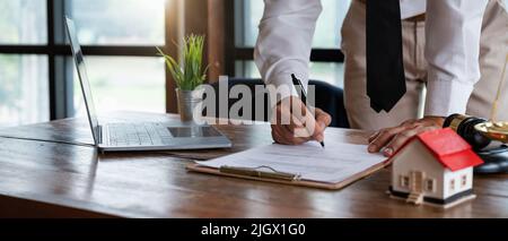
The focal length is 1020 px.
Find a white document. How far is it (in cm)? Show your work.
Pixel: (305, 161)
Endpoints: (199, 163), (384, 158)
Size in the image = √((384 − 199)² + (163 − 158)²) = 185 px
Physical size ≈ 27.6 cm
Distance from the camera = focal length × physical size / size in the image = 1020 × 27.6 / 185 = 152.2 cm
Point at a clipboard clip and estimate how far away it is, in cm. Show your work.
Pixel: (260, 172)
Endpoints: (219, 168), (300, 177)
Size in the image = √((300 − 219)² + (177 − 168)²) = 81 px
Physical size ≈ 11.4 cm
Distance from the camera = focal length × physical size / size in the image = 1020 × 11.4 / 81 = 143.6 cm
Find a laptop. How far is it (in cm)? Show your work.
Pixel: (140, 129)
Endpoints: (81, 91), (230, 146)
Size in the image = √((230 − 81)² + (146 − 91)²) = 159 px
Physical size ≈ 27.6 cm
Distance from the camera = focal length × physical size / size in the image = 1020 × 27.6 / 159 = 177.1 cm
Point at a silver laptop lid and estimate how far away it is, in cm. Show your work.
Pixel: (84, 79)
Endpoints: (67, 17), (98, 143)
Size in the image = √((98 − 67)² + (143 − 17)²) = 130 px
Physical size ≈ 21.7 cm
Distance from the camera = focal length × physical size / size in the image = 1020 × 21.7 / 130 = 170.3 cm
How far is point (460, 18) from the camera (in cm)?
169.5
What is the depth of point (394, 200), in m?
1.308
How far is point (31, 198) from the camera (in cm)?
133.2
